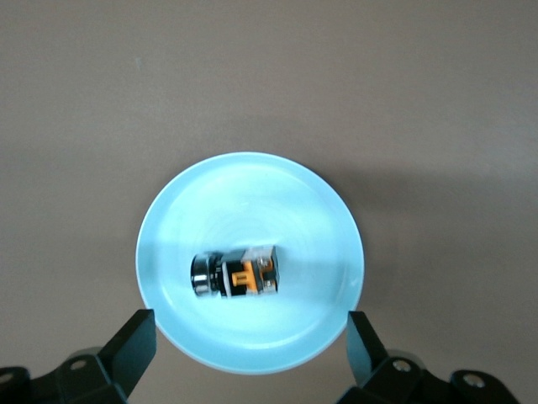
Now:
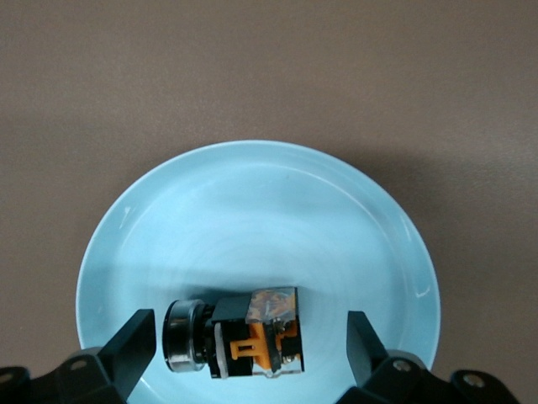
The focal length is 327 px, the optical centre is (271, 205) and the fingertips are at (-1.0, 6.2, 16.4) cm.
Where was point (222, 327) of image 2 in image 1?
[227, 264]
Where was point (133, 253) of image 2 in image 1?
[169, 227]
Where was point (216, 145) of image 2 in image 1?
[220, 156]
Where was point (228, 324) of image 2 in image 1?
[230, 263]
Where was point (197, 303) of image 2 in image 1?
[211, 254]
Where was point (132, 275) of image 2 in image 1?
[169, 240]
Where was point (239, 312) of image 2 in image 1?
[237, 257]
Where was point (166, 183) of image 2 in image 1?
[189, 181]
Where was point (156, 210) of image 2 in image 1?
[183, 198]
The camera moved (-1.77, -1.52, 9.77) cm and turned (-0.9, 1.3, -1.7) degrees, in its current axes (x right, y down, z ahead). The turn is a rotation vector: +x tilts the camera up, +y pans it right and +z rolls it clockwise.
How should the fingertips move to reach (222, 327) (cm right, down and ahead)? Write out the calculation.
Match in image 1: (227, 264)
Lens distortion: small
Without the rotation = (227, 264) rotated by (0.9, -1.3, 1.7) degrees = (218, 257)
Parallax in y = 257 − 327 = -70 px
Pixels from centre = 257 − 205 = 52 px
Depth = (focal length × move down − pixels from centre × move ahead) ÷ parallax = (327 × (-1.52) − 52 × 9.77) ÷ (-70) = (-497.04 − 508.04) ÷ (-70) = -1005.08 ÷ (-70) = 14.4 cm
Right of the camera = (x − centre x) × depth ÷ focal length = (222 − 271) × 14.4 ÷ 327 = -2.2 cm
Down from the camera = (y − centre y) × depth ÷ focal length = (327 − 205) × 14.4 ÷ 327 = 5.4 cm
Offset = (right, down, depth) − fingertips = (-2.2, 5.4, 14.4) − (-1.0, 6.2, 16.4) = (-1.2, -0.8, -2.0) cm
Is that point where the fingertips would close? maybe
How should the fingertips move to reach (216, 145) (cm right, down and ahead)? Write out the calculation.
Match in image 1: (220, 156)
Lens distortion: small
Without the rotation = (220, 156) rotated by (0.9, -1.3, 1.7) degrees = (214, 149)
Parallax in y = 149 − 145 = 4 px, too small to triangulate
Depth by eye ≈ 15.5 cm
Right of the camera = (x − centre x) × depth ÷ focal length = (216 − 271) × 15.5 ÷ 327 = -2.6 cm
Down from the camera = (y − centre y) × depth ÷ focal length = (145 − 205) × 15.5 ÷ 327 = -2.8 cm
Offset = (right, down, depth) − fingertips = (-2.6, -2.8, 15.5) − (-1.0, 6.2, 16.4) = (-1.6, -9.0, -0.9) cm
Is that point where the fingertips would close? no
